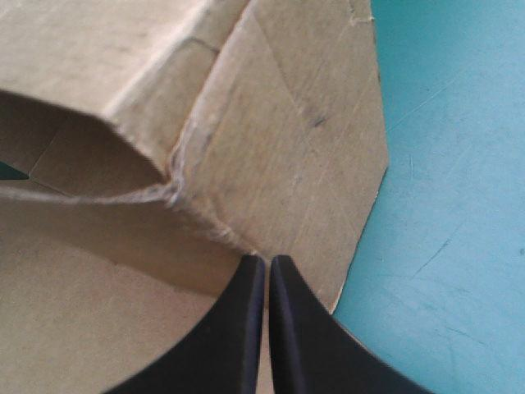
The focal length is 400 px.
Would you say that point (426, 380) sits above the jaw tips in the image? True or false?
false
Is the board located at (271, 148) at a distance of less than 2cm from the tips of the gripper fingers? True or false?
false
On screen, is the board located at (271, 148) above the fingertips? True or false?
true
